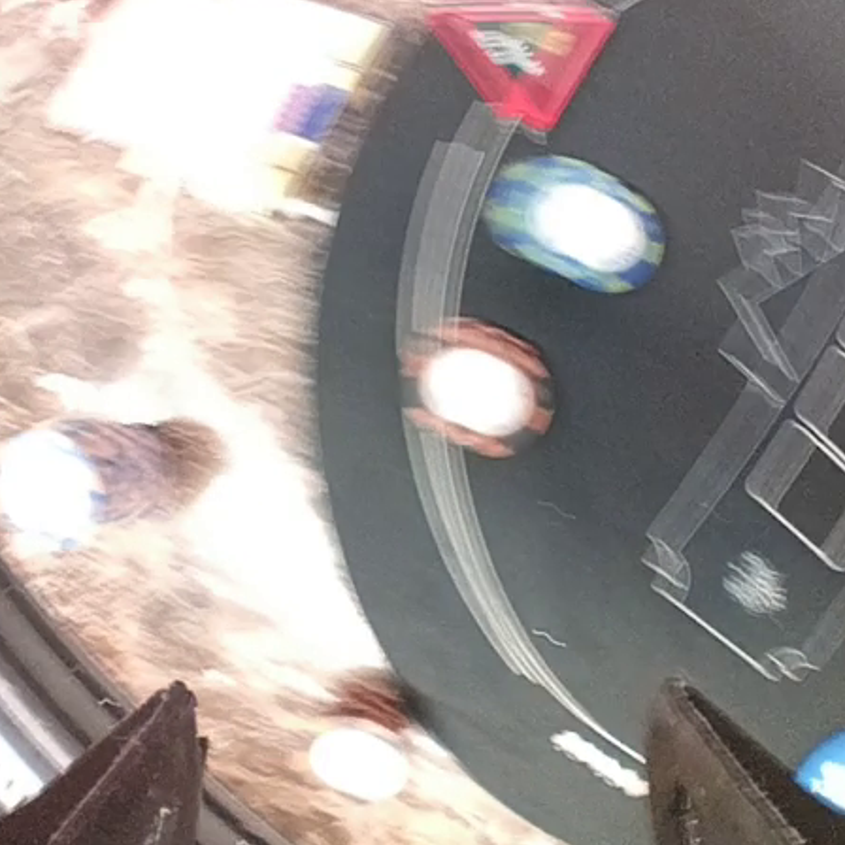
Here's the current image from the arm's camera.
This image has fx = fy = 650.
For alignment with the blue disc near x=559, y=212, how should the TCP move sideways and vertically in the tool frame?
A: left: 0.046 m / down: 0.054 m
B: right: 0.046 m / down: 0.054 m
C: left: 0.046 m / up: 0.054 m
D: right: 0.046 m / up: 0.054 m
D
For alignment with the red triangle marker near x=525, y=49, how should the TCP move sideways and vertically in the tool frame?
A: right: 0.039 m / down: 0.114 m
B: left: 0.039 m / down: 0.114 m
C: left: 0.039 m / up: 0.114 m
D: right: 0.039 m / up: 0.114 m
D
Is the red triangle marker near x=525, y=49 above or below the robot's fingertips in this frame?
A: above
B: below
A
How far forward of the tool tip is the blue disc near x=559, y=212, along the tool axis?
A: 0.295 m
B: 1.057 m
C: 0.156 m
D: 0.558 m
C
